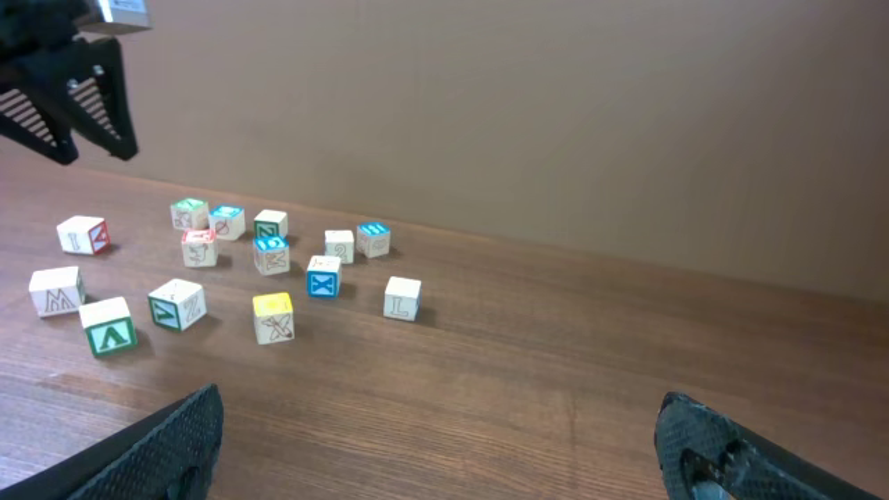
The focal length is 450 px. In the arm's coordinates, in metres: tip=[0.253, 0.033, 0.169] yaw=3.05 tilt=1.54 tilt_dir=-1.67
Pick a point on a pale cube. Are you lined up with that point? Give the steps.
Pale cube: pixel (57, 284)
Spot straight below the gripper: below the image
Offset right in the image ≈ -0.302 m
Offset up in the image ≈ 0.247 m
Image right, in the arm's axes = (cos(yaw), sin(yaw)) = (cos(3.05), sin(3.05)) = (-0.996, 0.091)
Image up, in the arm's axes = (-sin(yaw), cos(yaw)) = (-0.091, -0.996)
Move = offset right × image right + offset up × image up = -0.302 × (-0.996, 0.091) + 0.247 × (-0.091, -0.996) = (0.278, -0.273) m
Target = tip + move = (0.253, 0.033) + (0.278, -0.273) = (0.531, -0.240) m
Length of the move = √(0.278² + (-0.273)²) = 0.390 m
Lined up (within 0.02 m)? 0.390 ≥ 0.02, so no
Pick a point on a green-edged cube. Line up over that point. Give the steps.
Green-edged cube: pixel (106, 320)
Spot straight below the gripper: below the image
Offset right in the image ≈ -0.235 m
Offset up in the image ≈ 0.206 m
Image right, in the arm's axes = (cos(yaw), sin(yaw)) = (cos(3.05), sin(3.05)) = (-0.996, 0.091)
Image up, in the arm's axes = (-sin(yaw), cos(yaw)) = (-0.091, -0.996)
Move = offset right × image right + offset up × image up = -0.235 × (-0.996, 0.091) + 0.206 × (-0.091, -0.996) = (0.215, -0.227) m
Target = tip + move = (0.253, 0.033) + (0.215, -0.227) = (0.468, -0.194) m
Length of the move = √(0.215² + (-0.227)²) = 0.313 m
Lined up already (within 0.02 m)? 0.313 ≥ 0.02, so no
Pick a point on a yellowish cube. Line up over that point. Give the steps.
Yellowish cube: pixel (272, 306)
Spot straight below the gripper: below the image
Offset right in the image ≈ -0.123 m
Offset up in the image ≈ 0.245 m
Image right, in the arm's axes = (cos(yaw), sin(yaw)) = (cos(3.05), sin(3.05)) = (-0.996, 0.091)
Image up, in the arm's axes = (-sin(yaw), cos(yaw)) = (-0.091, -0.996)
Move = offset right × image right + offset up × image up = -0.123 × (-0.996, 0.091) + 0.245 × (-0.091, -0.996) = (0.100, -0.255) m
Target = tip + move = (0.253, 0.033) + (0.100, -0.255) = (0.353, -0.222) m
Length of the move = √(0.100² + (-0.255)²) = 0.274 m
Lined up already (within 0.02 m)? 0.274 ≥ 0.02, so no
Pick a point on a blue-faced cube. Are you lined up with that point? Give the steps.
Blue-faced cube: pixel (322, 271)
Spot straight below the gripper: below the image
Offset right in the image ≈ -0.097 m
Offset up in the image ≈ 0.315 m
Image right, in the arm's axes = (cos(yaw), sin(yaw)) = (cos(3.05), sin(3.05)) = (-0.996, 0.091)
Image up, in the arm's axes = (-sin(yaw), cos(yaw)) = (-0.091, -0.996)
Move = offset right × image right + offset up × image up = -0.097 × (-0.996, 0.091) + 0.315 × (-0.091, -0.996) = (0.068, -0.323) m
Target = tip + move = (0.253, 0.033) + (0.068, -0.323) = (0.321, -0.290) m
Length of the move = √(0.068² + (-0.323)²) = 0.330 m
Lined up (within 0.02 m)? 0.330 ≥ 0.02, so no
